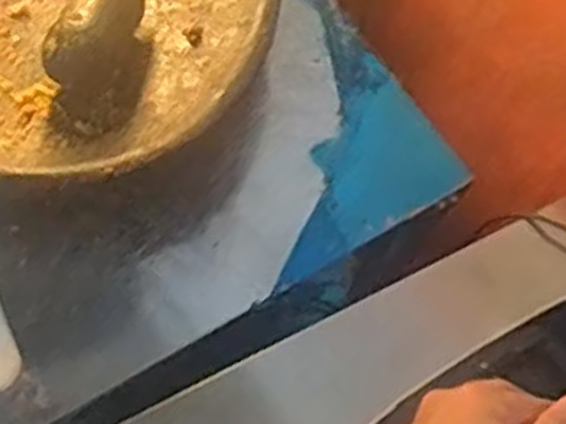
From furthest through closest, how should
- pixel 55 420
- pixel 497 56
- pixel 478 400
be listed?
pixel 497 56 → pixel 55 420 → pixel 478 400

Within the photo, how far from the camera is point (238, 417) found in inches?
26.01

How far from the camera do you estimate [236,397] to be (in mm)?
662

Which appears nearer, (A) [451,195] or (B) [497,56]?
(A) [451,195]

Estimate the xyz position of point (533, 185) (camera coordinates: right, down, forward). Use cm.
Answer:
(23.7, -2.6, 91.8)

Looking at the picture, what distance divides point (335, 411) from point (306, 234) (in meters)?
0.133

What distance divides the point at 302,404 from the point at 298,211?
14.6 centimetres

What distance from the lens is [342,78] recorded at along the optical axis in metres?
0.760

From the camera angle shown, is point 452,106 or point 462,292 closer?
point 462,292

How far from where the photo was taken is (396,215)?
718 mm

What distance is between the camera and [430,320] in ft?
2.287

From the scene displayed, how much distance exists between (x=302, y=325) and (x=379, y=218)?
10.4cm

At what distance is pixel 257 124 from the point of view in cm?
73.9

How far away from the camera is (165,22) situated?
2.349 ft

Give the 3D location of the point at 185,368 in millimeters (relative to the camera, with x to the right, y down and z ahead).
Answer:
(-72, 115, 660)

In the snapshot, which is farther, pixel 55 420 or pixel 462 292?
pixel 462 292

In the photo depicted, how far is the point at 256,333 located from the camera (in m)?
0.674

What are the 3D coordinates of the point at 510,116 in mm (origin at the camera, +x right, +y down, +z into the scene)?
(215, -93, 913)

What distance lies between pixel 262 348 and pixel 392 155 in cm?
18.7

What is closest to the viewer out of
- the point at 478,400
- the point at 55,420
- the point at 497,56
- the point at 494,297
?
the point at 478,400

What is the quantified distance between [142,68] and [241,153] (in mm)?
108

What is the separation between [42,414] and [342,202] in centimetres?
27.8

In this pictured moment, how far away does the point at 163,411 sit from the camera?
65.0cm
